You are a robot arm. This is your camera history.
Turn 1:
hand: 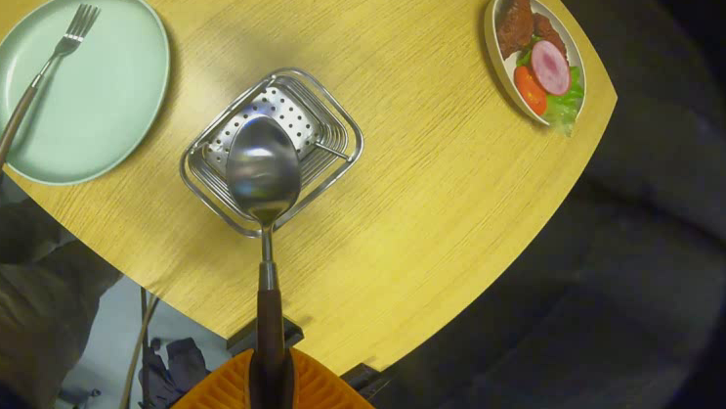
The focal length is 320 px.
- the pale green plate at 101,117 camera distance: 0.20 meters.
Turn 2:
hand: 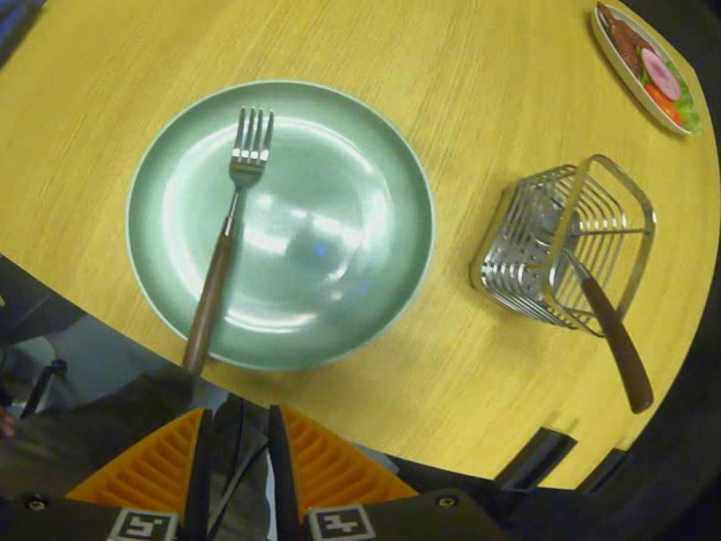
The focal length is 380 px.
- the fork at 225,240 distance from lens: 0.23 meters.
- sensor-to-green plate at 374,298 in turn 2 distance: 0.26 meters.
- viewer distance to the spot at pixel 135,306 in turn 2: 0.25 meters.
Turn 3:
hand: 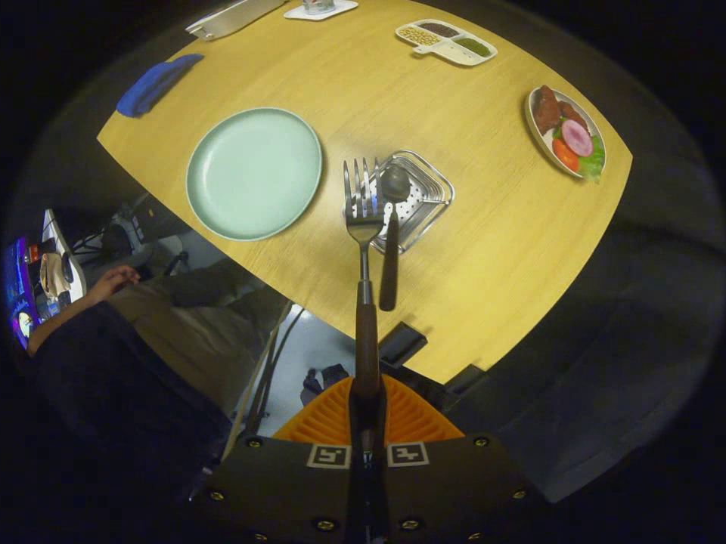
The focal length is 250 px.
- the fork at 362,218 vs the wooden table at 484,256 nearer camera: The fork.
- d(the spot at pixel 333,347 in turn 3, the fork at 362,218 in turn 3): 1.13 meters.
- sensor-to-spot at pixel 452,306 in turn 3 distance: 0.35 meters.
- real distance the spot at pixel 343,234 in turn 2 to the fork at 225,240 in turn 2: 0.08 meters.
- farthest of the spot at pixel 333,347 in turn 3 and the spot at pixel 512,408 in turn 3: The spot at pixel 333,347 in turn 3.
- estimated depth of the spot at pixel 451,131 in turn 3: 0.27 meters.
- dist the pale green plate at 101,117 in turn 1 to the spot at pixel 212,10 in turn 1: 0.15 meters.
